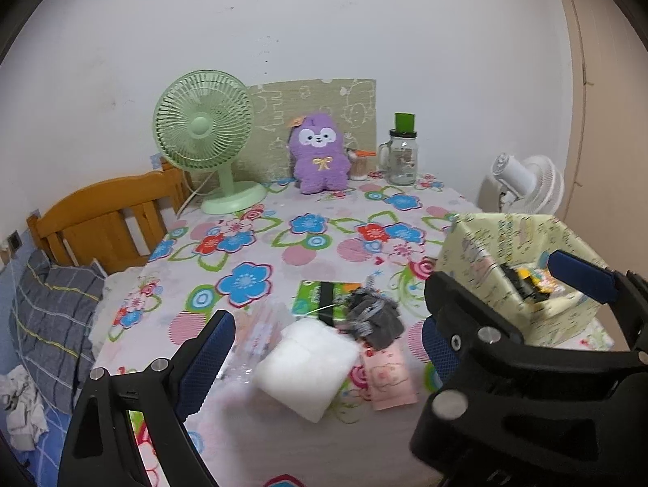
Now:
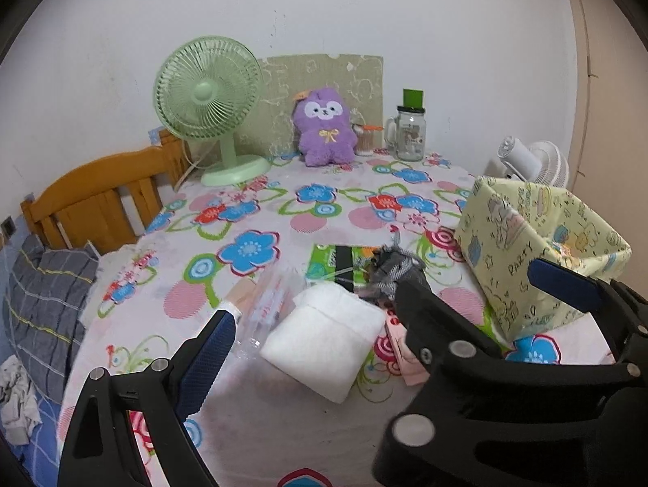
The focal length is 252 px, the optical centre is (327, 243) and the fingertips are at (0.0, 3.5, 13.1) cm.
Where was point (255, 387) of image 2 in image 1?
[246, 407]
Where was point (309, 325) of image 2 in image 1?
[292, 356]
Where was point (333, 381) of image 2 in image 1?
[311, 404]
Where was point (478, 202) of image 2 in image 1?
[454, 239]
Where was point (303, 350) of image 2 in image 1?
[286, 378]
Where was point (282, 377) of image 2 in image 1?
[269, 400]
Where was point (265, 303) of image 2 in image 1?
[256, 335]
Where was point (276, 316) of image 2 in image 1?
[265, 347]
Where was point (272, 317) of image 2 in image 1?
[261, 348]
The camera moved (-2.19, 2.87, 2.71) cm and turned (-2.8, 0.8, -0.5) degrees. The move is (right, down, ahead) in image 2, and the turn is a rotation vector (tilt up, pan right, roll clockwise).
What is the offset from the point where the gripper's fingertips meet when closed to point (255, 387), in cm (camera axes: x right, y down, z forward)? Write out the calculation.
Match in image 1: (246, 407)
Lens distortion: too large to triangulate
Depth by eye ≈ 16.8 cm
Right of the camera ≈ -5.6 cm
Down from the camera ≈ 11.2 cm
From the fingertips = (right, down, depth) − fingertips = (-5.6, 11.2, 16.8) − (0.0, 3.5, 13.1) = (-5.6, 7.7, 3.7) cm
Is that point where the fingertips would close? no
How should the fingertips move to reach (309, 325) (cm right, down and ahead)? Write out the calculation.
Match in image 1: (292, 356)
Lens distortion: too large to triangulate
Depth by eye ≈ 18.5 cm
Right of the camera ≈ -1.3 cm
Down from the camera ≈ 6.2 cm
From the fingertips = (right, down, depth) − fingertips = (-1.3, 6.2, 18.5) − (0.0, 3.5, 13.1) = (-1.3, 2.7, 5.4) cm
Is that point where the fingertips would close? no
